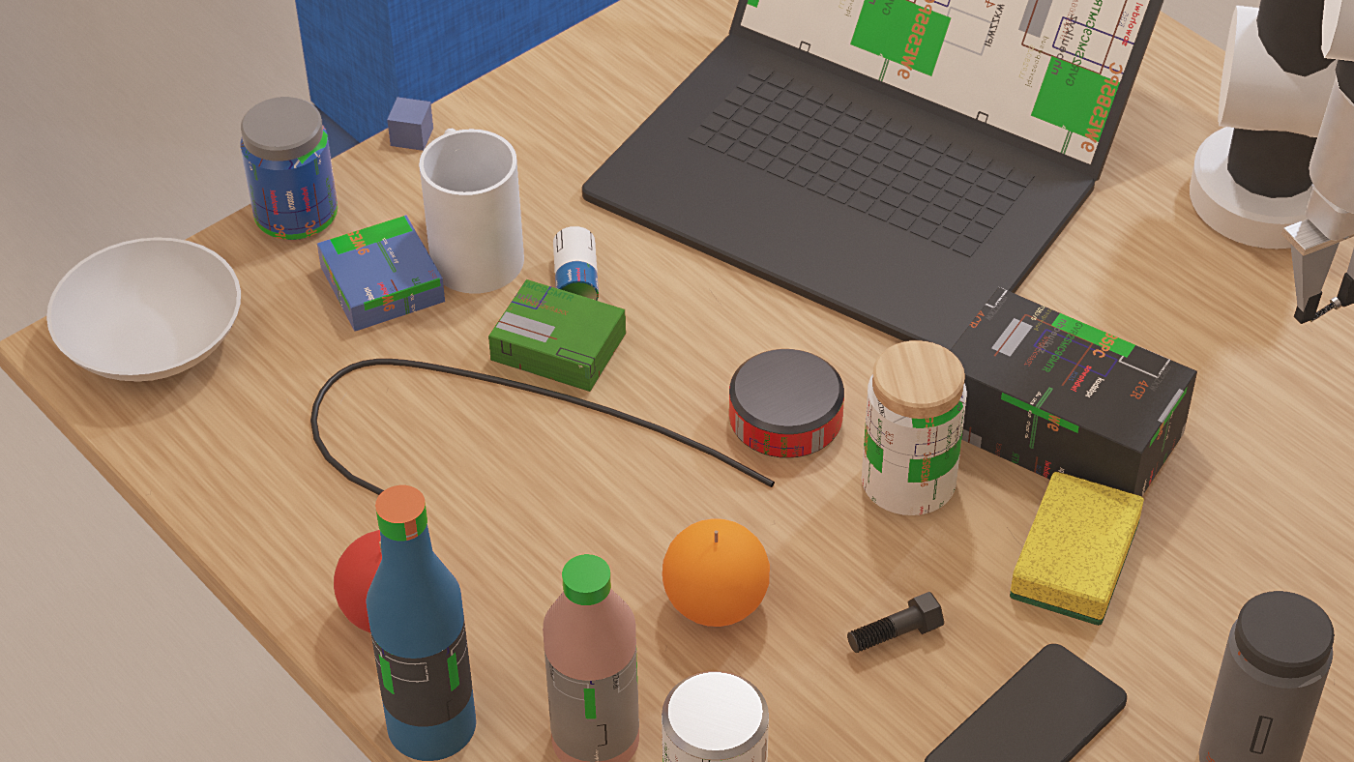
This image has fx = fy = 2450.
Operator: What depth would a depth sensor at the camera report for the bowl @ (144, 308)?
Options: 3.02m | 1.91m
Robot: 1.91m
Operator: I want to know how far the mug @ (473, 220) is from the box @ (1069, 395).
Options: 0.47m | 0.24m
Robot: 0.47m
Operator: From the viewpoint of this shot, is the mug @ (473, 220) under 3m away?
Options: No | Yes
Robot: Yes
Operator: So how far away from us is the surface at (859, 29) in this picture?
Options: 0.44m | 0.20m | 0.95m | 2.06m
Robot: 2.06m
